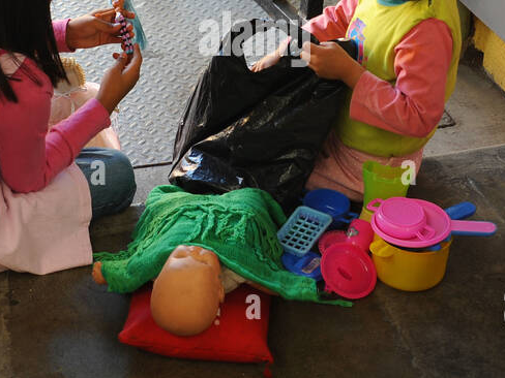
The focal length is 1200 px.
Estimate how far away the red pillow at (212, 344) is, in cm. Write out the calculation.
Opposite edges: (126, 316), (268, 326)
Real span ≈ 24.9 cm
Span in the image = sqrt((268 - 126)^2 + (326 - 316)^2) = 142 px
Distance = focal length * real span / span in the image = 1200 * 24.9 / 142 = 210.4 cm
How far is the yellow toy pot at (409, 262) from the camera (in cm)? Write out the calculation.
Opposite edges: (370, 252), (449, 256)
Real span ≈ 15.0 cm
Span in the image = sqrt((449 - 370)^2 + (256 - 252)^2) = 79 px
Distance = focal length * real span / span in the image = 1200 * 15.0 / 79 = 227.8 cm
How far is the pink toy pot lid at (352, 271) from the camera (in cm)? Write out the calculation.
Opposite edges: (348, 241), (348, 300)
Real span ≈ 11.1 cm
Span in the image = 300 - 241 = 59 px
Distance = focal length * real span / span in the image = 1200 * 11.1 / 59 = 225.8 cm
